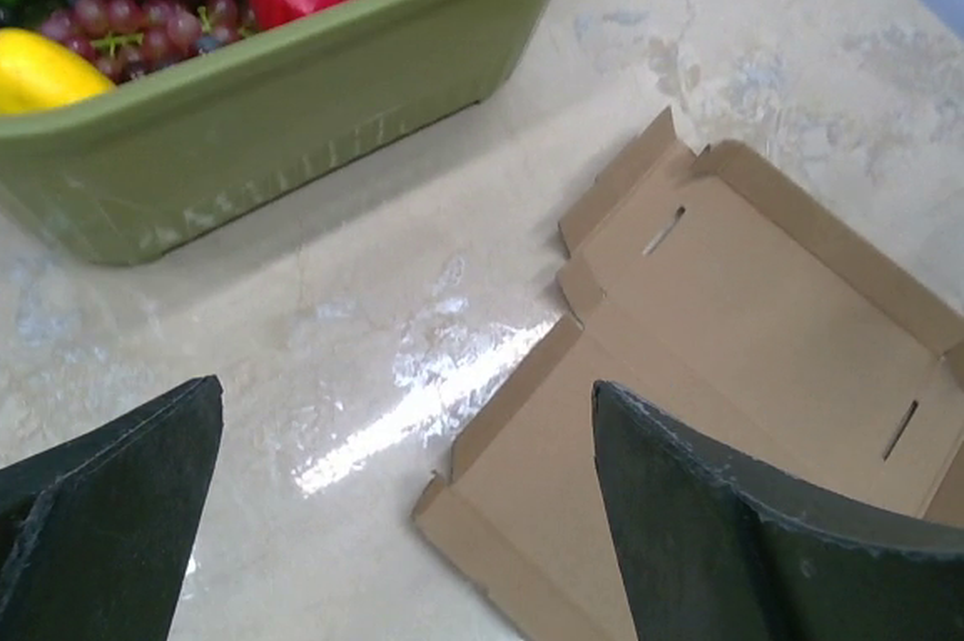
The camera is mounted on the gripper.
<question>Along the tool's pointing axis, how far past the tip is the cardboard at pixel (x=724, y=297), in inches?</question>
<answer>7.9 in</answer>
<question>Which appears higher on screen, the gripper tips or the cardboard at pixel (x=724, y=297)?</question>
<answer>the cardboard at pixel (x=724, y=297)</answer>
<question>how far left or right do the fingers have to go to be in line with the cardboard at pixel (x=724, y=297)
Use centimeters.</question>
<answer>19.9 cm to the right</answer>
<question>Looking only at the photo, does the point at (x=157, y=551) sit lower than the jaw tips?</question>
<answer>yes</answer>
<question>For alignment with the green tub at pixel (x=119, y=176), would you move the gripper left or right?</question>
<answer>left</answer>
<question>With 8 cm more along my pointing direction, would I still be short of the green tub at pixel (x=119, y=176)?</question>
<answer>yes</answer>
